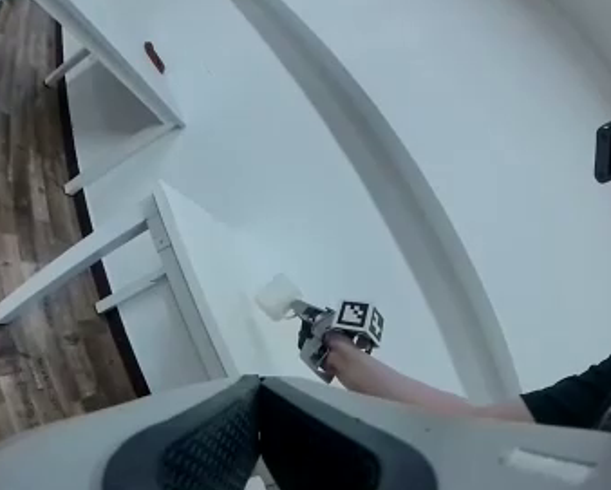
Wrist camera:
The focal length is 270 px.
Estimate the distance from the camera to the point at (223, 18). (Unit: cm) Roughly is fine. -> 125 cm or so.
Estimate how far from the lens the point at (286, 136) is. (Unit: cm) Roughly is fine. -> Around 114 cm.
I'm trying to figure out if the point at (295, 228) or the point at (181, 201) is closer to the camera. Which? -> The point at (181, 201) is nearer.
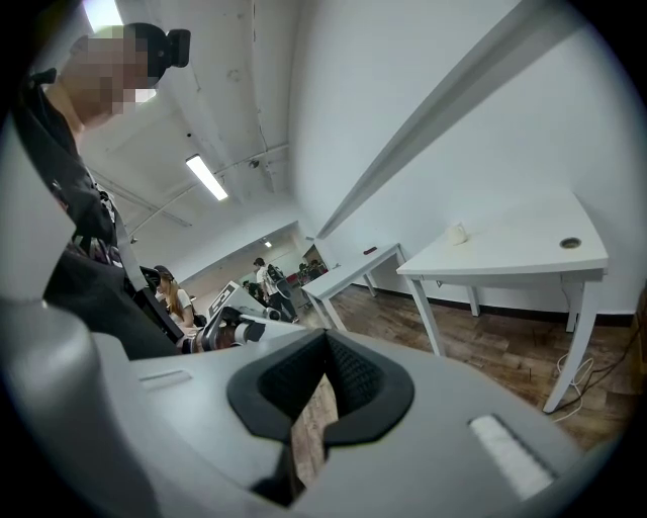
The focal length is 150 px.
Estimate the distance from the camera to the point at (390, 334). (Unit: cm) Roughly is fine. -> 134 cm or so.
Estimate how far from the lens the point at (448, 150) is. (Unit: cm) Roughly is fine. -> Around 65 cm.
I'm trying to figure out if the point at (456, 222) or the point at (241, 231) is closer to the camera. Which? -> The point at (456, 222) is nearer.
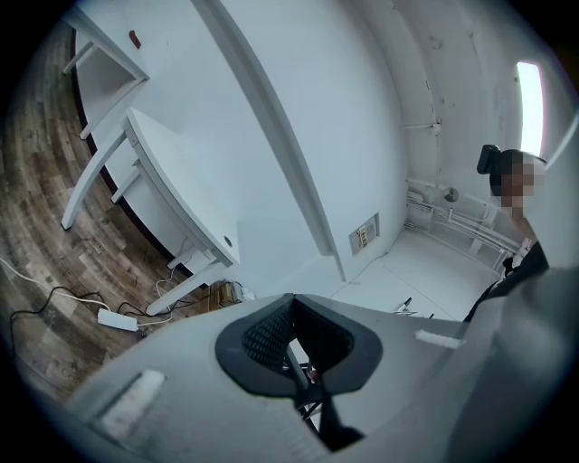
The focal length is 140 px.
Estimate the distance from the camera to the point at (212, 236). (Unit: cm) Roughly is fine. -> 51 cm or so.
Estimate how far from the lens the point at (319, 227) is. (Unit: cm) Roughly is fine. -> Around 144 cm.
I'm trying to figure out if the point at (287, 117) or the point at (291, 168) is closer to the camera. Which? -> The point at (287, 117) is nearer.
